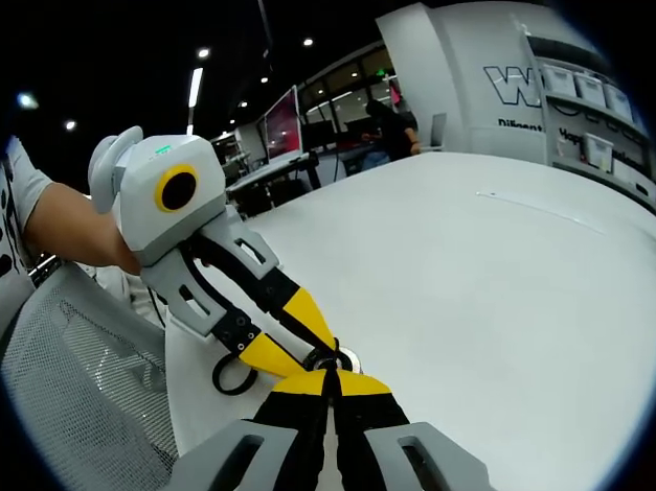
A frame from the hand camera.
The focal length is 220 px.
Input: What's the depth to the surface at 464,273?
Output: 19.5 centimetres
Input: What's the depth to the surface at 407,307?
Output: 18.0 centimetres
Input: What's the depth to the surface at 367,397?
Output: 7.1 centimetres
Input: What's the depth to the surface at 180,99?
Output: 230.2 centimetres
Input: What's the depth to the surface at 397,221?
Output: 33.6 centimetres
